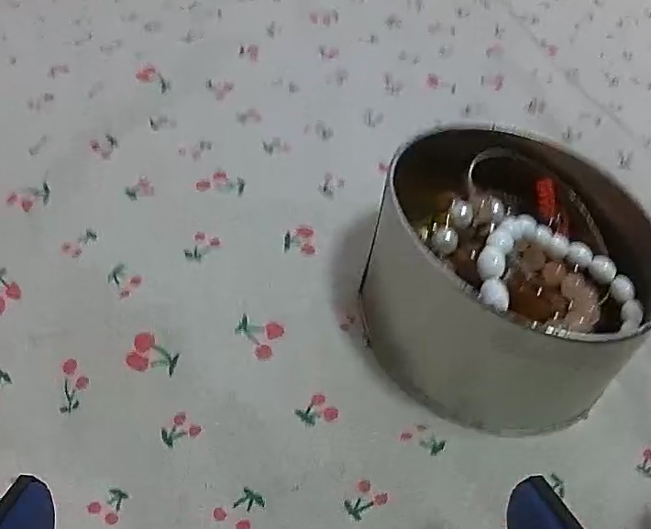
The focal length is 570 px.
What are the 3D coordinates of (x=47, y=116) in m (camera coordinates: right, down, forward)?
(-0.129, -0.073, 0.237)

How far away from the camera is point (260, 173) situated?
0.740 feet

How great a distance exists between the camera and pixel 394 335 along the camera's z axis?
0.167 meters

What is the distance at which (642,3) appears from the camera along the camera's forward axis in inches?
16.85

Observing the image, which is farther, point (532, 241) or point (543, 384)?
point (532, 241)

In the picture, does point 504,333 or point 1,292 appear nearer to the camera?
point 504,333

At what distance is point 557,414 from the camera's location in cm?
15.5

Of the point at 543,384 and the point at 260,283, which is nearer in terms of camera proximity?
the point at 543,384

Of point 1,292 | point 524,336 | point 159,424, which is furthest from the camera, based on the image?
point 1,292

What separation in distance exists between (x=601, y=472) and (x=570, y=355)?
0.050 m

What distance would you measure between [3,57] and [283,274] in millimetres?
236

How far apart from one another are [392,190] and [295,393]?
65mm

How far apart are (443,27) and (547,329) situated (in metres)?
0.278

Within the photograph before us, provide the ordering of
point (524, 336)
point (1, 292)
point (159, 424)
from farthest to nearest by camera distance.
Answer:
point (1, 292), point (159, 424), point (524, 336)

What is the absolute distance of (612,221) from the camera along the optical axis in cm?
18.7

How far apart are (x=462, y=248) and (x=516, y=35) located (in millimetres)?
260

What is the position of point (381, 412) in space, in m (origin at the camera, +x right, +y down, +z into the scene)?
(0.017, 0.042, 0.159)

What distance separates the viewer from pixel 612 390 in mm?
173

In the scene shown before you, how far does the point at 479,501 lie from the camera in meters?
0.144

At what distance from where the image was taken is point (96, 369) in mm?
165

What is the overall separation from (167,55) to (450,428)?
23.7cm

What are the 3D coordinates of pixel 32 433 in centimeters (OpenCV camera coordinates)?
(-9.0, 5.1, 15.1)

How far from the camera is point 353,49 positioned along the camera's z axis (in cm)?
31.6
